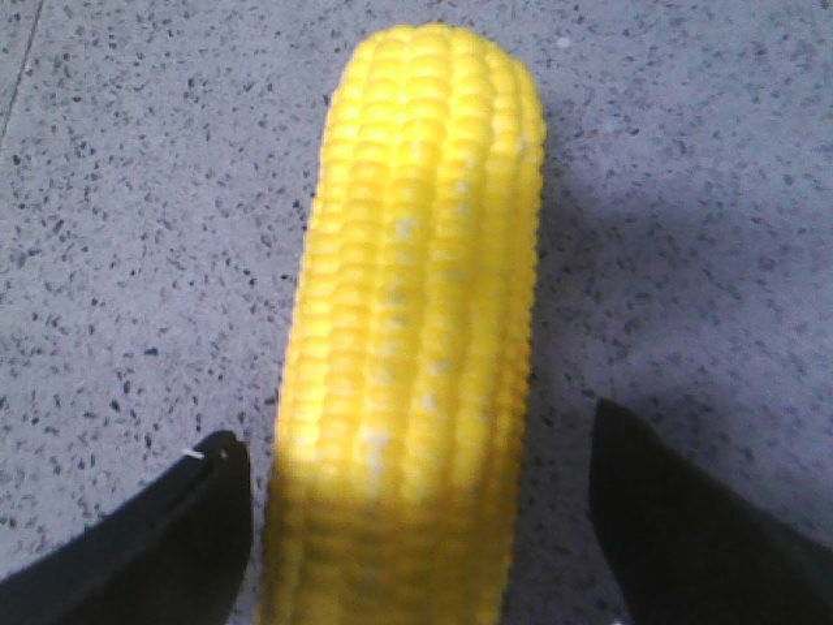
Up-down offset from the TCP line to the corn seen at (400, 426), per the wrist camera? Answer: Up by 0.5 inches
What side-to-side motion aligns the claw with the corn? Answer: Left by 0.2 inches
